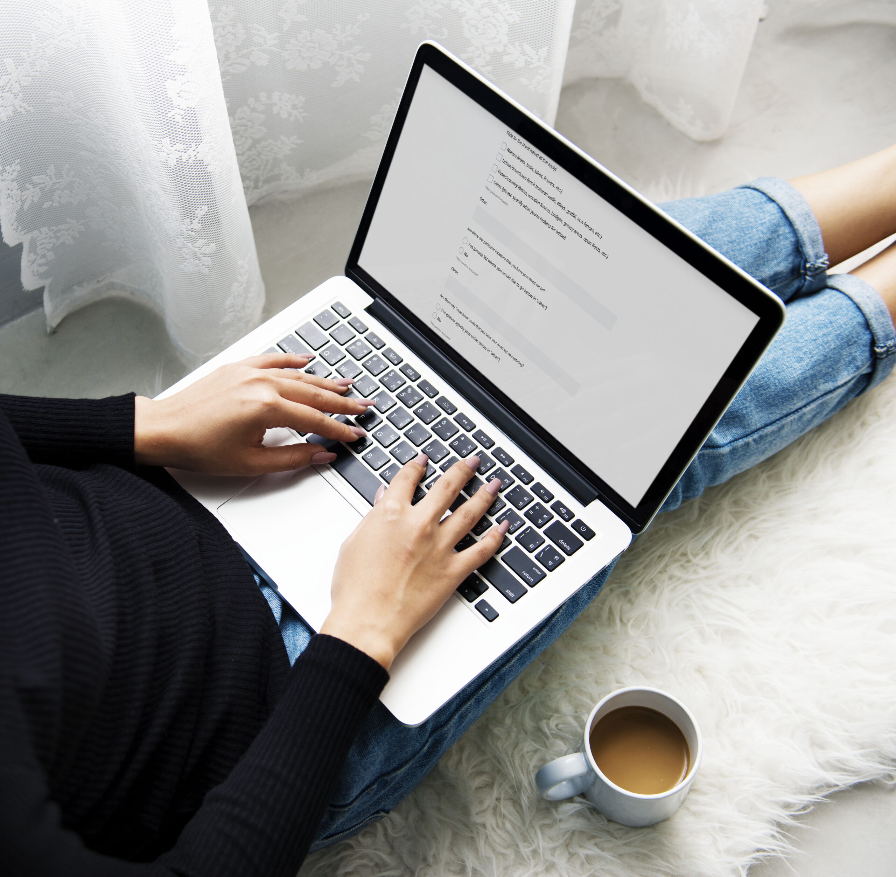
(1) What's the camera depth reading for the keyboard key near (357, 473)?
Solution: 82.3 cm
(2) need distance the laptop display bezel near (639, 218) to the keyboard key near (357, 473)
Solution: 25.0 cm
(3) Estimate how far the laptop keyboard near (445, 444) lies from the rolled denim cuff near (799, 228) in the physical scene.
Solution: 33.4 cm
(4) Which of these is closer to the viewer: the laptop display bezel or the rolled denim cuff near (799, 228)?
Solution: the laptop display bezel
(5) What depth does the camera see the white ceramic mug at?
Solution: 82.4 cm
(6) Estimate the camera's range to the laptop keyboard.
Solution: 82.9 cm
